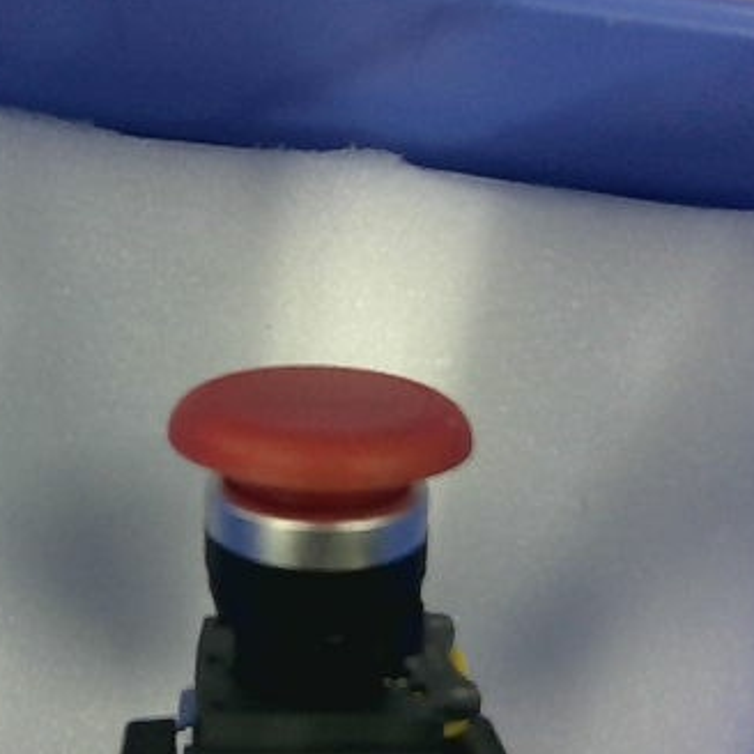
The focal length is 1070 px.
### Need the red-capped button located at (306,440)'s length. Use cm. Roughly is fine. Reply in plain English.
About 4 centimetres.

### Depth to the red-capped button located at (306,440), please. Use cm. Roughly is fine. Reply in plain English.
About 13 centimetres.

